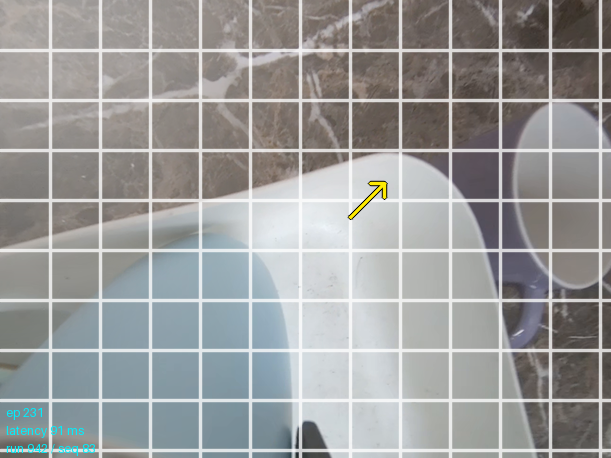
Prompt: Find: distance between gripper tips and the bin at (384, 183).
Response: The fingertips are 0.117 metres from the bin at (384, 183).

